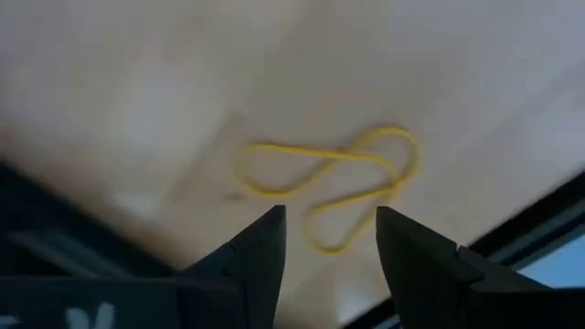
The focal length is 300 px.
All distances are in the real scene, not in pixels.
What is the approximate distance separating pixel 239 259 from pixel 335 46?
0.309ft

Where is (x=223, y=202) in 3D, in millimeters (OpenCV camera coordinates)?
(-38, 19, 159)

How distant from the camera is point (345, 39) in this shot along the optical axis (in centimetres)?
12.0

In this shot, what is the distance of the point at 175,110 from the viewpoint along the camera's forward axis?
0.139 meters

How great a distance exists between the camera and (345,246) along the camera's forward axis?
164 millimetres

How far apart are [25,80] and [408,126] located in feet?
0.593

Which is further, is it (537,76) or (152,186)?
(152,186)

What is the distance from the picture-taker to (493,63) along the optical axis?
0.389 ft

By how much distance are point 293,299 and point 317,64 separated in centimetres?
14.0

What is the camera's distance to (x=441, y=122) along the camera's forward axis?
0.428 feet

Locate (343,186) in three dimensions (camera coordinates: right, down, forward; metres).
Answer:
(0.024, 0.010, 0.149)

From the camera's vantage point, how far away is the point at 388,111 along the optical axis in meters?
0.131

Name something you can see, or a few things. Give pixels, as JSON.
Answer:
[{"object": "twisted yellow rubber band", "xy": [318, 172]}]

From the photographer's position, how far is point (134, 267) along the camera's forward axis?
0.545 ft

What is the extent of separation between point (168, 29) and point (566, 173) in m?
0.190

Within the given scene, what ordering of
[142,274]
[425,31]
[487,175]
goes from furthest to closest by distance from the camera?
[142,274] → [487,175] → [425,31]

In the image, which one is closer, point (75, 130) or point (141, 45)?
point (141, 45)

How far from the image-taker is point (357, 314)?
187 mm
